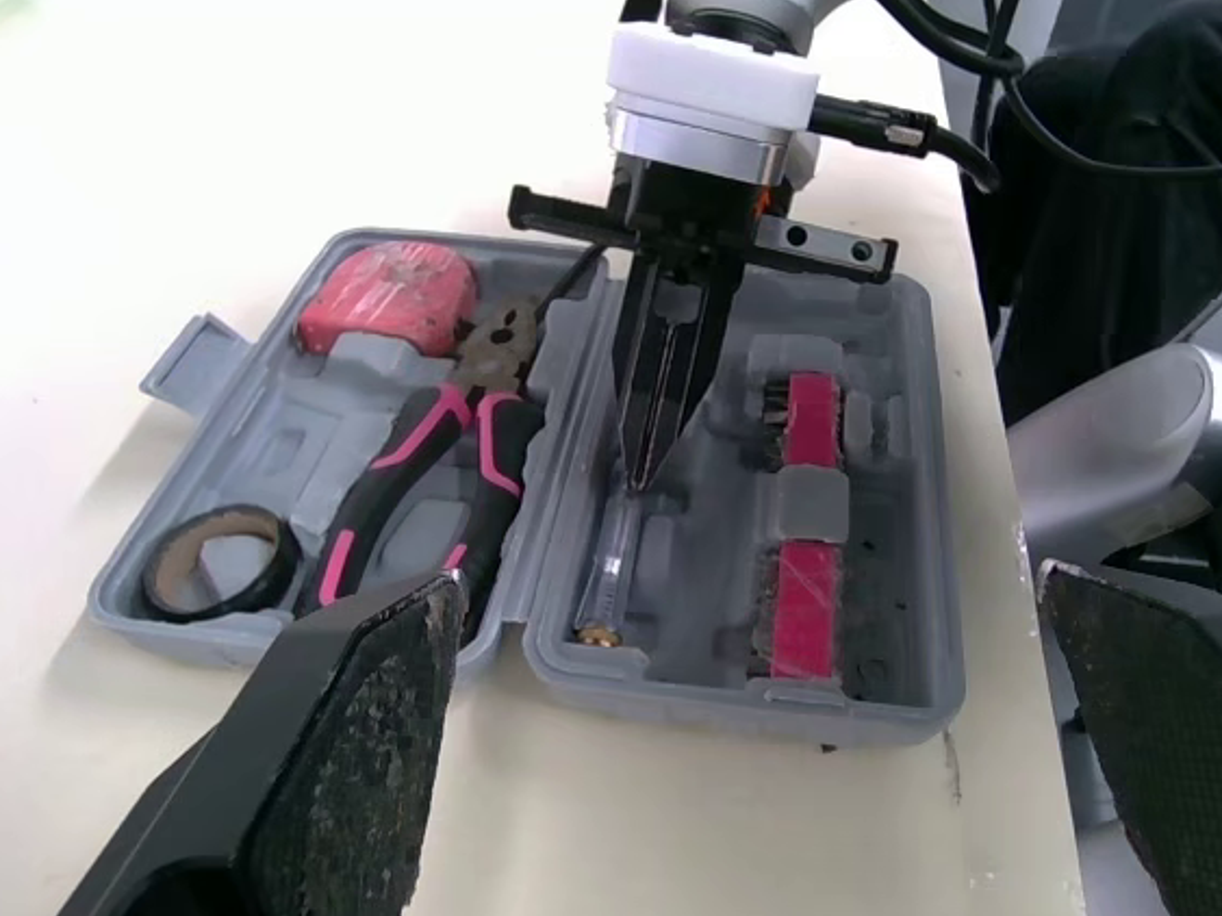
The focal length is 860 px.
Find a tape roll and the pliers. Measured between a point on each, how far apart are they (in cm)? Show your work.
Tape roll: pixel (170, 563), depth ≈ 24.2 cm
Pliers: pixel (480, 393), depth ≈ 28.9 cm
Difference in the image plane ≈ 9.5 cm
Depth difference = 28.9 − 24.2 = 4.7 cm
Straight-line distance = √(difference in the image plane² + depth difference²) = √(9.5² + 4.7²) = 10.6 cm
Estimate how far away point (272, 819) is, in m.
0.058
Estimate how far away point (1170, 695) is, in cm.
7.8
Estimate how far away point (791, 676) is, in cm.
22.4
